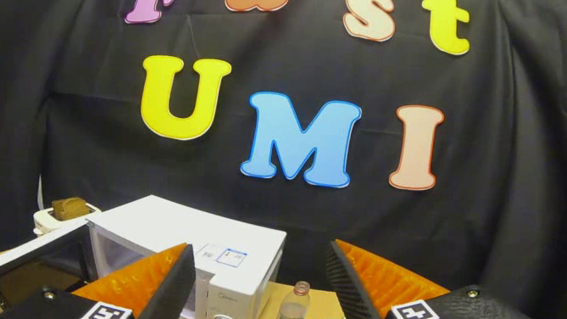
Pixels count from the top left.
Camera-to-spot at (x=158, y=260) range? (in millimetres) Use a full sentence.
Seen from the camera, the spot at (x=158, y=260) lies at a depth of 121 mm.
Tell me the distance from the viewpoint to the spot at (x=227, y=143). (in millimetres) Answer in a sentence.
The distance from the camera to the spot at (x=227, y=143) comes out to 744 mm.
Of the two, the spot at (x=84, y=262) and the spot at (x=103, y=193), which is closest to the camera? Use a full sentence.
Of the spot at (x=84, y=262) and the spot at (x=103, y=193), nearest the camera position is the spot at (x=84, y=262).
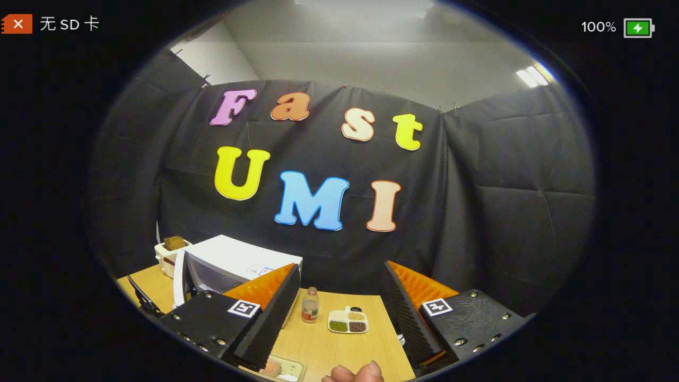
Camera-to-spot at (x=382, y=227) range? (in millimetres) Use a full sentence.
Seen from the camera, the spot at (x=382, y=227) lies at a depth of 779 mm.
Tell me the distance from the viewpoint to the spot at (x=325, y=93). (in millimetres) Answer in a sentence.
The distance from the camera to the spot at (x=325, y=93) comes out to 787 mm.
Of the two, the spot at (x=389, y=87) and the spot at (x=298, y=152), which is closest to the camera? Use a full sentence.
Of the spot at (x=389, y=87) and the spot at (x=298, y=152), nearest the camera position is the spot at (x=298, y=152).
